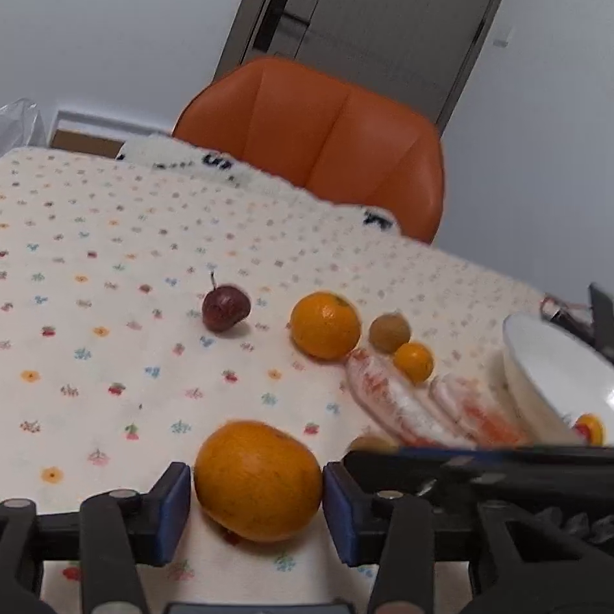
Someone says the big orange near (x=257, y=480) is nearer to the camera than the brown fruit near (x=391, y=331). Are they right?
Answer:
Yes.
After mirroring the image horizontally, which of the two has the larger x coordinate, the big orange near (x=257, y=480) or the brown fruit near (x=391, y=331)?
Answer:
The big orange.
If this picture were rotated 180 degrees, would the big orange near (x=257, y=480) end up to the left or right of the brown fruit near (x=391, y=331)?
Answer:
Right.
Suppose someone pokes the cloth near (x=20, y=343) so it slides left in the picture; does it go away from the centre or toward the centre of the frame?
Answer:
Away from the centre.
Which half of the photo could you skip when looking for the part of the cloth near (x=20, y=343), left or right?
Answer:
Right.
